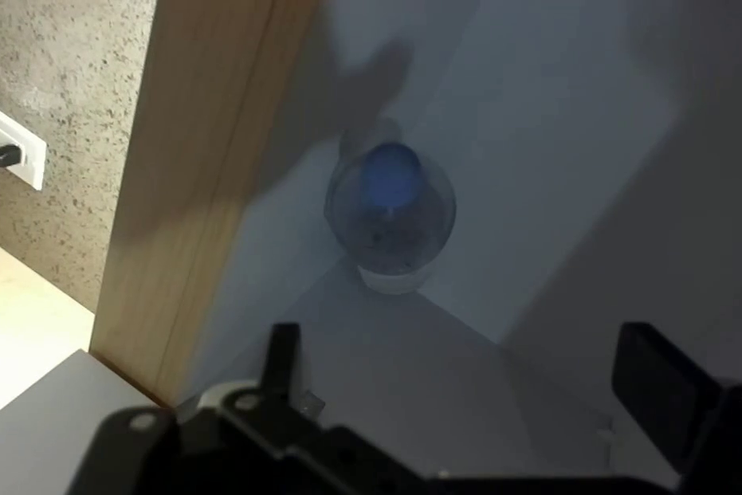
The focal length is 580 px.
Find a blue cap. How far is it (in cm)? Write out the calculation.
Position in the image: (390, 172)
Edges: (392, 143), (392, 208)
Apparent size = 208 - 143 = 65 px
Real size ≈ 3.3 cm
Distance = focal length × real size / apparent size = 580 × 3.3 / 65 = 29.4 cm
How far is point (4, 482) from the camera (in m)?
0.296
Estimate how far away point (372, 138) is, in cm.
39.7
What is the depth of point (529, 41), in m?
0.439
